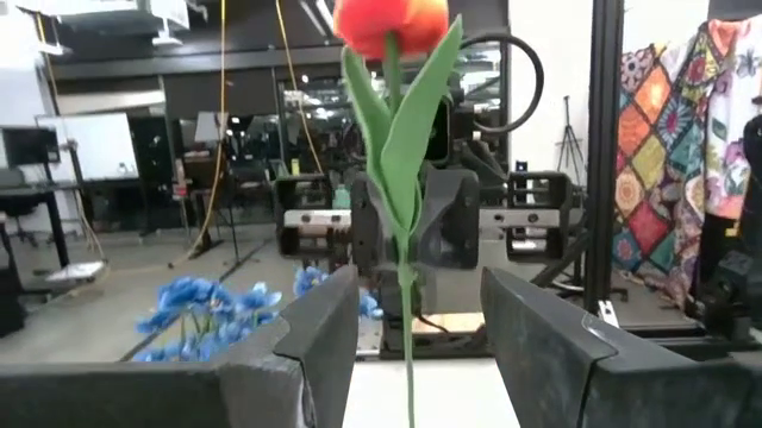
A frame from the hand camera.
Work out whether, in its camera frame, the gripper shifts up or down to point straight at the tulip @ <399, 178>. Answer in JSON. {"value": "up"}
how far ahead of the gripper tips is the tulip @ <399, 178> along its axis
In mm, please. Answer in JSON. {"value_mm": 50}
